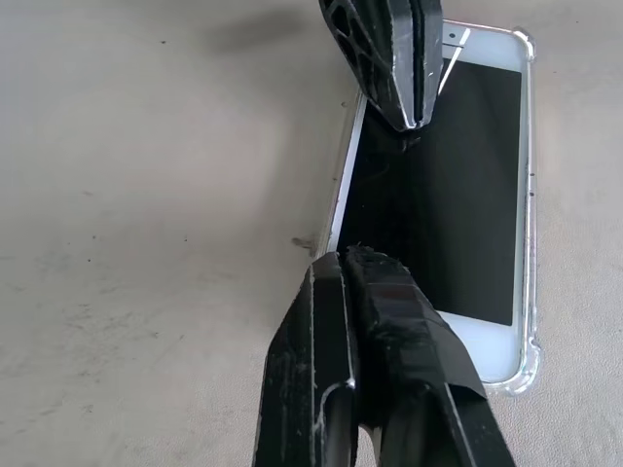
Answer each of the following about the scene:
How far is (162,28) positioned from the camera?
0.126 metres

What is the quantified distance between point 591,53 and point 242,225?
0.125m

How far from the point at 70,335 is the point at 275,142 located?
0.250 ft

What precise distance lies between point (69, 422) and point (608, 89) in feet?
0.591

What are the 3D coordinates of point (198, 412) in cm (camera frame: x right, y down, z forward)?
(-2.6, 4.3, 9.2)

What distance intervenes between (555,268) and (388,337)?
71 mm

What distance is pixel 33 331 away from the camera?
9.9 centimetres

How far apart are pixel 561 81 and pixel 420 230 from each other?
0.239 feet

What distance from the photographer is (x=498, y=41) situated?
12.3 cm

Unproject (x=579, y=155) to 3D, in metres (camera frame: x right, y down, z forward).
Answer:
(0.082, -0.024, 0.114)

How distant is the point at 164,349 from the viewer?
0.097 metres

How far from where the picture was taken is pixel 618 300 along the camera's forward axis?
0.327 ft

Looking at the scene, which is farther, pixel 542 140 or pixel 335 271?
pixel 542 140

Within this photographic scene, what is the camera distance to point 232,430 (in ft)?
0.299

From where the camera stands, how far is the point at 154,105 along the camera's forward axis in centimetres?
11.8

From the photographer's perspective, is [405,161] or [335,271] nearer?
[335,271]

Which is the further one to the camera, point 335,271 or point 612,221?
point 612,221

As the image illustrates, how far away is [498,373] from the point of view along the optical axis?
91mm

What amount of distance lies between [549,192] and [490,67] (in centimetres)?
4.4

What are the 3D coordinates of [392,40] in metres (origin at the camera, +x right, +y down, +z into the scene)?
(0.021, -0.047, 0.091)

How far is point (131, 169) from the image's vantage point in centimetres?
11.2
